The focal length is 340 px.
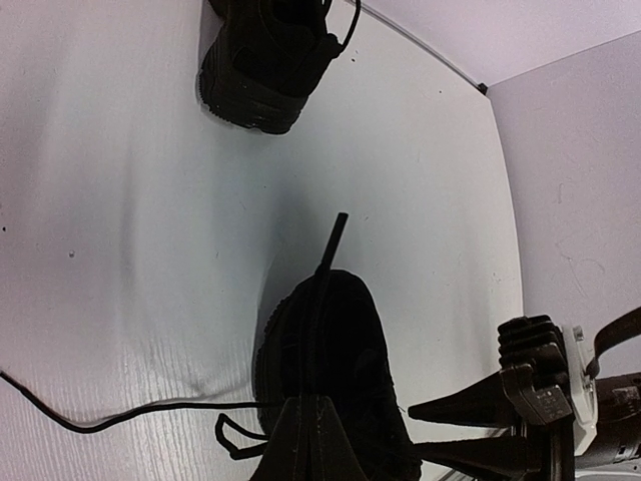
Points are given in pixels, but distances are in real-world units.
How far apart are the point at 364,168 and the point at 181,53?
22.4 cm

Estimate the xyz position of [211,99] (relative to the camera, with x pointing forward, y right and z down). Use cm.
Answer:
(24.9, -8.0, -10.7)

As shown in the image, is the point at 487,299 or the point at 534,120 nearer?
the point at 487,299

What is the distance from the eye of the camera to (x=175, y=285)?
231 millimetres

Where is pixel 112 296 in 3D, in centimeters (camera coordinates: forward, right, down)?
(20.1, -13.5, 4.2)

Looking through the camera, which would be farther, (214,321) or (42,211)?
(214,321)

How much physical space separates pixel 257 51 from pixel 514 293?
0.640 metres

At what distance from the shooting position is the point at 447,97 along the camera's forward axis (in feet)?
1.793

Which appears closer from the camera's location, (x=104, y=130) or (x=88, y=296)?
(x=88, y=296)

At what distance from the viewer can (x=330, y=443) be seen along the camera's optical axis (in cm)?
6.6

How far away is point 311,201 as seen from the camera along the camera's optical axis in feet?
1.048

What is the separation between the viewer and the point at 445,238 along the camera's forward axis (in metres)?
0.454

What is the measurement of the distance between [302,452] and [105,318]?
0.621 feet

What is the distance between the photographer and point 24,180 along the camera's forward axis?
0.564 feet

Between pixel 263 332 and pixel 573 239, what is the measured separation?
0.670 m

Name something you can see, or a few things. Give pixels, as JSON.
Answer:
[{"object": "thin black lace", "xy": [331, 252]}]

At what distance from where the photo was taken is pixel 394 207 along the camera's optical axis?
1.288 feet

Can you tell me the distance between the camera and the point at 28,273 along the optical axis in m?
0.168
